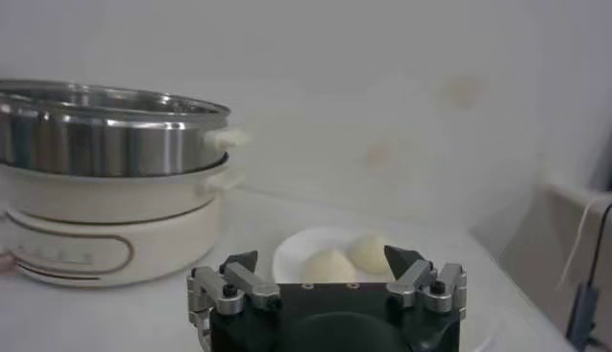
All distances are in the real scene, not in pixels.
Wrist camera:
How far apart, point to point, are the point at [431, 216] and the point at [446, 131]? 20.5 centimetres
Need depth of the point at [92, 318] from the camera. 32.5 centimetres
Which one is deeper in the image, the point at [66, 130] or the point at [431, 216]? the point at [431, 216]
Depth of the point at [125, 141] from the viewer? 31.1 centimetres
Let me know whether the point at [512, 308] is farther from the camera than 20 centimetres. Yes or no? yes
I'd like the distance from the camera to the point at [446, 131]. 71.2 centimetres
What's the depth to the point at [251, 25]? 70.8 centimetres
